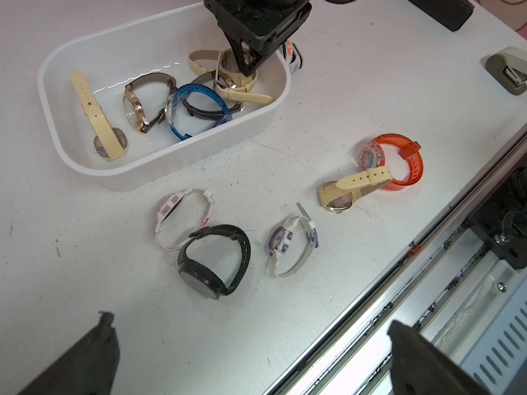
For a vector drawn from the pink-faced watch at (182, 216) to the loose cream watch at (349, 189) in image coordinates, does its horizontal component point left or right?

right

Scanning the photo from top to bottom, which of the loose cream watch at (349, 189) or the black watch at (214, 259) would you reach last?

the black watch

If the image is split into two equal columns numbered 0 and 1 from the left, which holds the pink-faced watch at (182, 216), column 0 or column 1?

column 0

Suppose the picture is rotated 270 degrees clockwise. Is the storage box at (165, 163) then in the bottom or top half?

bottom

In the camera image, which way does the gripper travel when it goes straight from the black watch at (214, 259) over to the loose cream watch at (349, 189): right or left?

right

